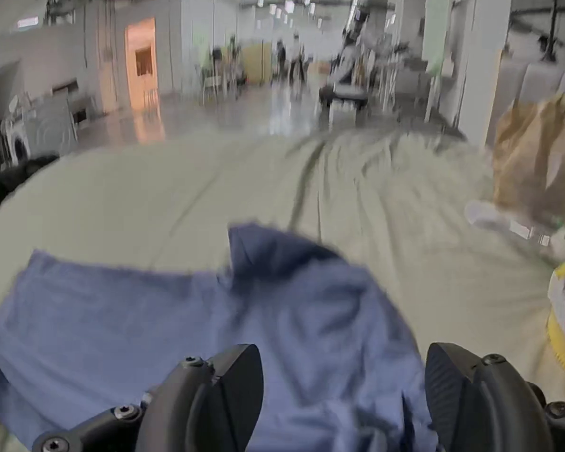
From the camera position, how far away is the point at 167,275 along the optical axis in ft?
1.154

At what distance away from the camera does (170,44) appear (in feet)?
17.827

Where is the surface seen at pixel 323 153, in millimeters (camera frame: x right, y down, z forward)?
(104, -194, 699)

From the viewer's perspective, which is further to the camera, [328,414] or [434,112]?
[434,112]

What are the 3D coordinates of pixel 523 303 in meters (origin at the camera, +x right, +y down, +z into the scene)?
(0.304, 0.104, 0.238)

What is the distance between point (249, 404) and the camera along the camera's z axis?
9.3cm

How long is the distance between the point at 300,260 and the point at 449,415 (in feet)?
0.885

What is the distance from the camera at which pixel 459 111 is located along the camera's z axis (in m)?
2.639

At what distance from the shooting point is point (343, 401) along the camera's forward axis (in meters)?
0.201

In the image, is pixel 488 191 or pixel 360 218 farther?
pixel 488 191

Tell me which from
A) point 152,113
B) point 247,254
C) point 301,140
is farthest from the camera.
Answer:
point 152,113

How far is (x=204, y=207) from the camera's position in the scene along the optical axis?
0.500m

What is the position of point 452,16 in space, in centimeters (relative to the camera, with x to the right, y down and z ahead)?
(219.2, -306.4, 250.4)

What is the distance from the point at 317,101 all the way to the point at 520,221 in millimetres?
4624

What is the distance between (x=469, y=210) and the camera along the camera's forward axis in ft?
1.354

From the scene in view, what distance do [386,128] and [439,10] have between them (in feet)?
6.754

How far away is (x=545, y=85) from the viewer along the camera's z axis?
0.409 m

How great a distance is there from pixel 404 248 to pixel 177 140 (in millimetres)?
884

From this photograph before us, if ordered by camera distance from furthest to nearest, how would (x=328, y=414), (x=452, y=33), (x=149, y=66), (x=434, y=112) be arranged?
(x=149, y=66) > (x=434, y=112) > (x=452, y=33) > (x=328, y=414)

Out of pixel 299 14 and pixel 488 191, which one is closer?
pixel 488 191

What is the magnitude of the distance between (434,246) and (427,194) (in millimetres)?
171

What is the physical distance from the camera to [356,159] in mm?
653

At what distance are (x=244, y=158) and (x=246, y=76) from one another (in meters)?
6.694
